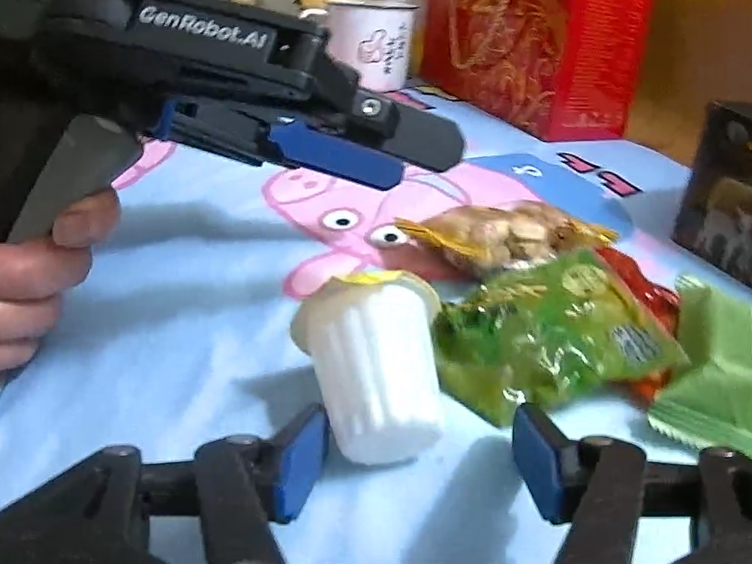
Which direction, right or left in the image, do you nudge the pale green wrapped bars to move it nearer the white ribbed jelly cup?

left

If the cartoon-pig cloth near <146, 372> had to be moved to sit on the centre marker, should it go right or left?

right

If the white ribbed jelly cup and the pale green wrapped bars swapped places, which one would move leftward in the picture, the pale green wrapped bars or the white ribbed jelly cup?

the pale green wrapped bars

